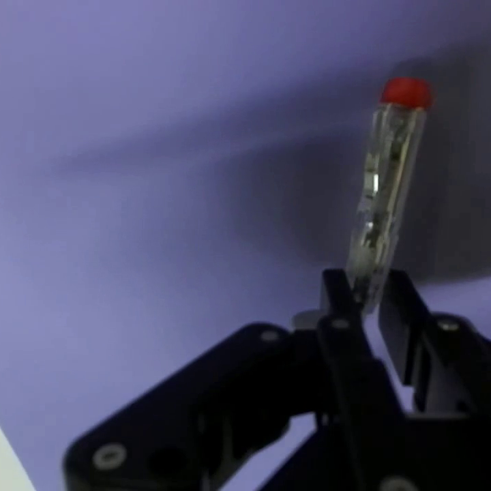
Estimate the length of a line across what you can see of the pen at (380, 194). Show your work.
Actual size ≈ 1.5 cm
Endpoints: (362, 190), (406, 200)
Size in pixels = √((406 − 362)² + (200 − 190)²) = 45 px
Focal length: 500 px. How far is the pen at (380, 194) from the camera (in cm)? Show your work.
Depth = focal length × actual size / size in pixels = 500 × 1.5 / 45 = 16.7 cm
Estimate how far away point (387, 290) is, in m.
0.160
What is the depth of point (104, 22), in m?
0.162
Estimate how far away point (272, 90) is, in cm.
16.8
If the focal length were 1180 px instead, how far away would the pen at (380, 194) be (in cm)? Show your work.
Depth = focal length × actual size / size in pixels = 1180 × 1.5 / 45 = 39.3 cm
